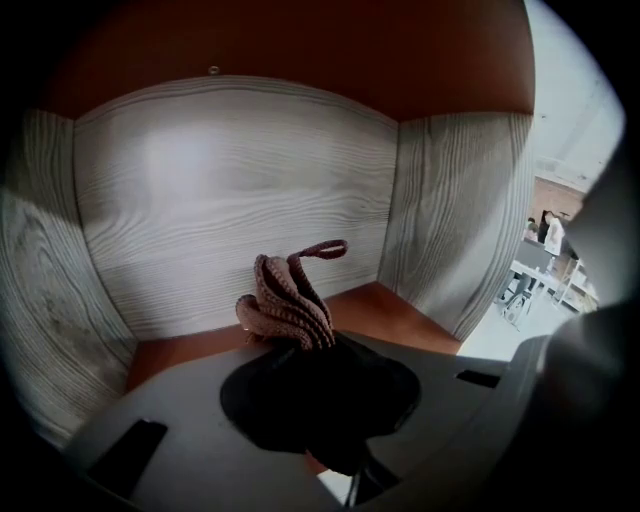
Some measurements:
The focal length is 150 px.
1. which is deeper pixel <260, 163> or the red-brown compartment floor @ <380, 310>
the red-brown compartment floor @ <380, 310>
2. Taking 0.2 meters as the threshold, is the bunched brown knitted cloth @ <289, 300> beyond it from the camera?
no
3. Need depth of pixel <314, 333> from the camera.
0.091 meters
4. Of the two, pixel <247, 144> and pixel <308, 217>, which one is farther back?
pixel <308, 217>
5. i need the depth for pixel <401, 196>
0.155 meters
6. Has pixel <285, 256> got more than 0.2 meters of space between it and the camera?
no
